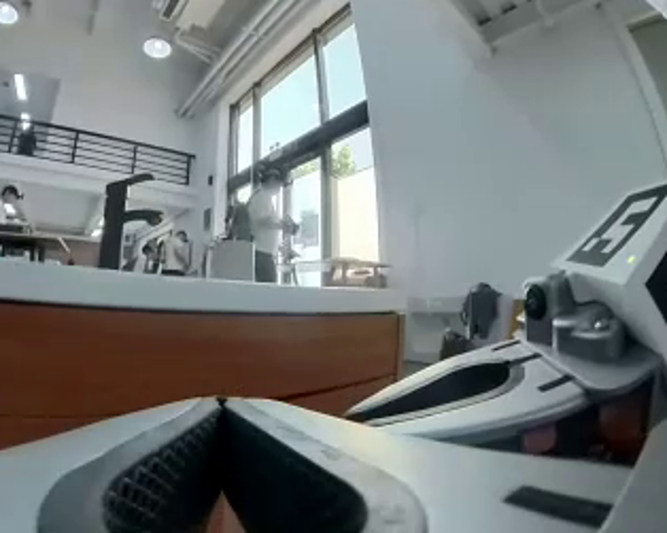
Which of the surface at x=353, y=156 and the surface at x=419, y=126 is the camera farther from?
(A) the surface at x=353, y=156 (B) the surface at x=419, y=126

A

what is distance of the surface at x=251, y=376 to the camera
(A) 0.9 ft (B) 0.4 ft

A

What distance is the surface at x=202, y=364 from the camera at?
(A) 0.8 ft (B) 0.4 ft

A

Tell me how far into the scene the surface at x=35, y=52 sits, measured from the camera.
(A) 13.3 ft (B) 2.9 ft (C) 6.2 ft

A

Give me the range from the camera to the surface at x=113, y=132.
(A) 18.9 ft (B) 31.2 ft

A

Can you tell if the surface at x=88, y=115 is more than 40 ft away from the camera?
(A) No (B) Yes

A

